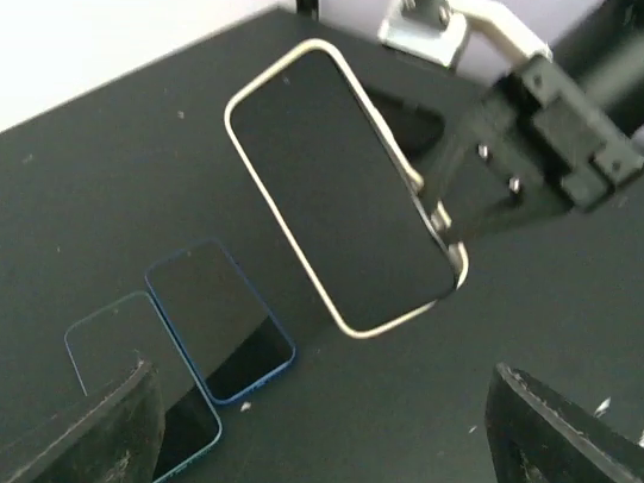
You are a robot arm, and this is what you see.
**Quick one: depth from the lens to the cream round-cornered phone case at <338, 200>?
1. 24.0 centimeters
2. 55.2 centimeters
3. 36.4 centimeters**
1

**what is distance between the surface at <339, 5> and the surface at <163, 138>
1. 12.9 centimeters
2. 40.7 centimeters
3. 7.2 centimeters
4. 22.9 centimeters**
2

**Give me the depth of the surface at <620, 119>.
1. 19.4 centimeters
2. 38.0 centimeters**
1

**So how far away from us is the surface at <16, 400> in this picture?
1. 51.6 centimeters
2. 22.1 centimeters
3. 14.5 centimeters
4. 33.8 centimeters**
4

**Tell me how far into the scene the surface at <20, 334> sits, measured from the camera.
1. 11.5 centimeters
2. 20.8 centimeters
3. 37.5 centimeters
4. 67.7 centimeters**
3

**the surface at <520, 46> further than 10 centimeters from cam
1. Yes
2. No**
1

